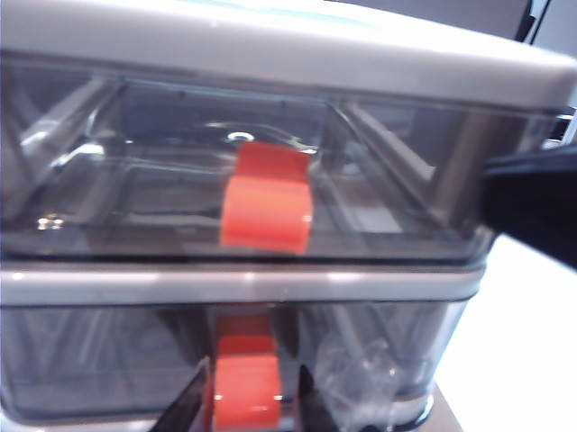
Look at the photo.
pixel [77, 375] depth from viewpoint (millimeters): 106
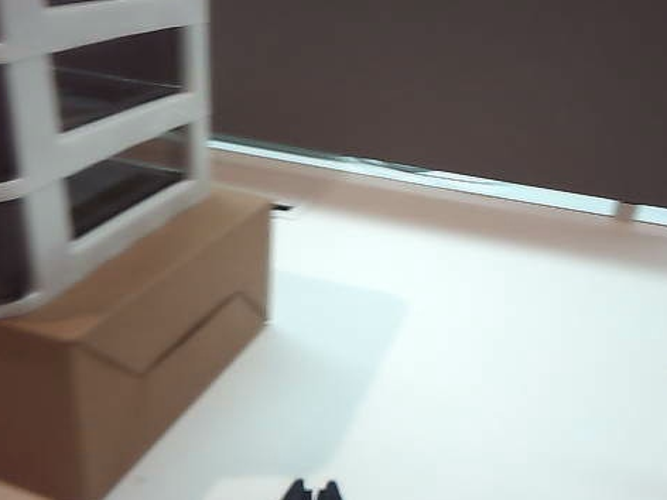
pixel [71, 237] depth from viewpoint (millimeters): 292
